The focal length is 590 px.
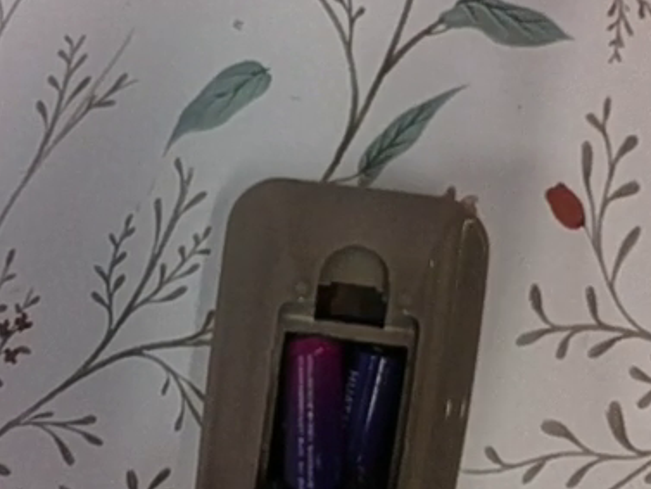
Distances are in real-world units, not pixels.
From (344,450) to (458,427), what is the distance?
2.2cm

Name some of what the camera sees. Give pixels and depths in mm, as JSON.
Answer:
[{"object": "remote control", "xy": [335, 323], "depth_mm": 100}]

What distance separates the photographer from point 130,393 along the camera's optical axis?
0.120 meters

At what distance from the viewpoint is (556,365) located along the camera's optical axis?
0.118 metres

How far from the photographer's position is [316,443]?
9.4 centimetres

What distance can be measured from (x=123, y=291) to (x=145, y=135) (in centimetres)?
3.4

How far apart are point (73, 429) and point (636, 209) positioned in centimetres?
13.5

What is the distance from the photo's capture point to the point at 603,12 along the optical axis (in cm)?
12.4

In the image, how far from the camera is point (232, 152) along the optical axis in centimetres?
12.3

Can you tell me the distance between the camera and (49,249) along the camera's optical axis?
0.122 metres

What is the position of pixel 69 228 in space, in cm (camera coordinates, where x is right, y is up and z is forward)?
(-5.7, 0.3, 12.3)

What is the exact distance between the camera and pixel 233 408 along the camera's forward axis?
0.101m

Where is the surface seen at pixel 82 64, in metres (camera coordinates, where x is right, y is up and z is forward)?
(-0.057, 0.042, 0.125)

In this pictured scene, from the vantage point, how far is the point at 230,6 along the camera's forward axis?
126mm

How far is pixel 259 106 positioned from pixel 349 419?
0.067 metres
